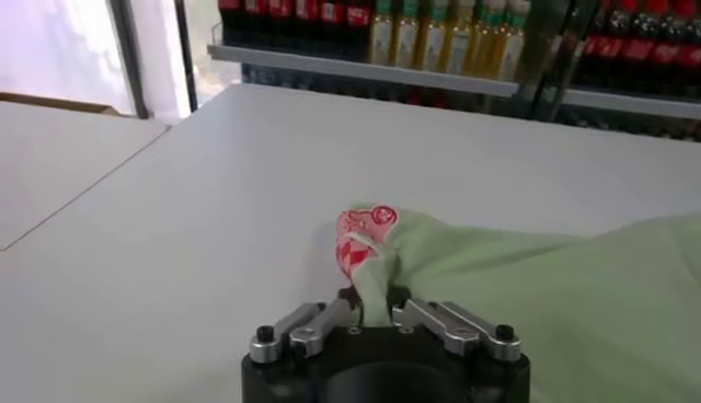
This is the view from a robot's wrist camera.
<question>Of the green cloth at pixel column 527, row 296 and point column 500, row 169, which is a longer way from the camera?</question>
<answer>Point column 500, row 169.</answer>
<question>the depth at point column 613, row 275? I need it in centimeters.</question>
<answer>About 27.9 centimeters.</answer>
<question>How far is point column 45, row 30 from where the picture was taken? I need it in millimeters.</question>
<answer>About 1625 millimeters.</answer>
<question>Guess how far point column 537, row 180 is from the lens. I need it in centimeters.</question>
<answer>About 40.8 centimeters.</answer>
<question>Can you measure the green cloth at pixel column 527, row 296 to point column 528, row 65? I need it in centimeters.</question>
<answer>About 91.2 centimeters.</answer>
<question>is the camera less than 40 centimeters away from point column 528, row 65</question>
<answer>No.</answer>
